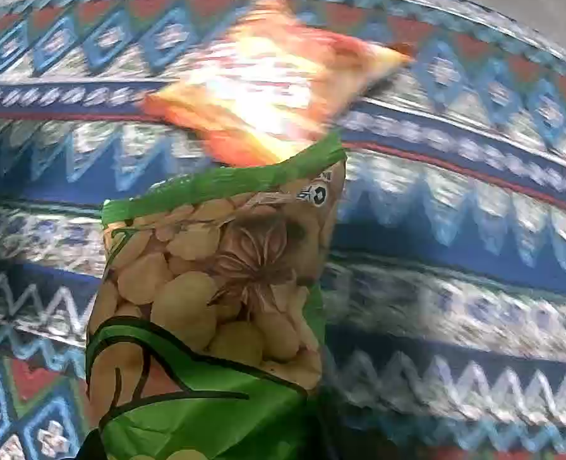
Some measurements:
The z-distance from the camera to the patterned tablecloth near (530,270) is 18.3 centimeters.
Along the camera's viewing axis, the green snack bag near (215,345) is 8.0 centimeters out.
By my estimate, pixel (542,347) is 17.1 centimeters from the camera.
The nearer to the camera, of pixel (501,215) and pixel (421,420), is pixel (421,420).
How much farther pixel (76,73) is than pixel (35,419) from the camera: 6.5 centimeters.
Looking through the camera, pixel (453,334) is about 17.3 centimeters away.
